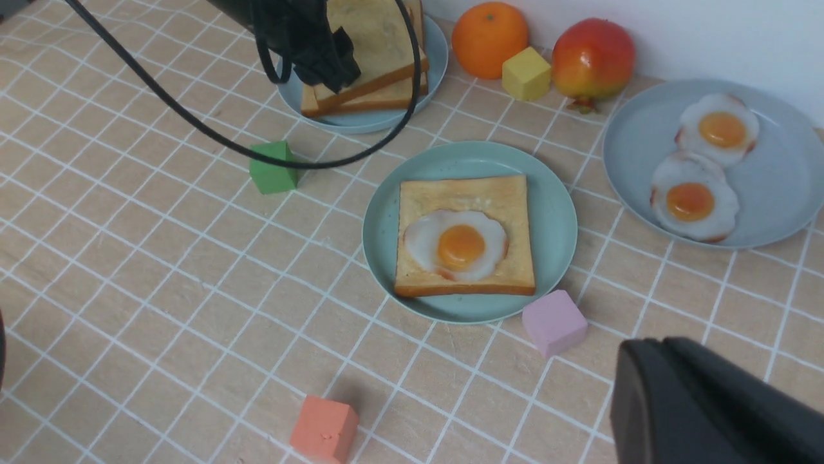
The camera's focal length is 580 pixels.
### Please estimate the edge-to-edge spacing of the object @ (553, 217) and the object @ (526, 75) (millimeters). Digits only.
70

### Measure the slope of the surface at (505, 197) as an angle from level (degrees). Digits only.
2

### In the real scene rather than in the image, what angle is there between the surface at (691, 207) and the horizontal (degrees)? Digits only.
11

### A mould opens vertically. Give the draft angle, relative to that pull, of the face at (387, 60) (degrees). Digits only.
89

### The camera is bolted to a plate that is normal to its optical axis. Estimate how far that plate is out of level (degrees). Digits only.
33

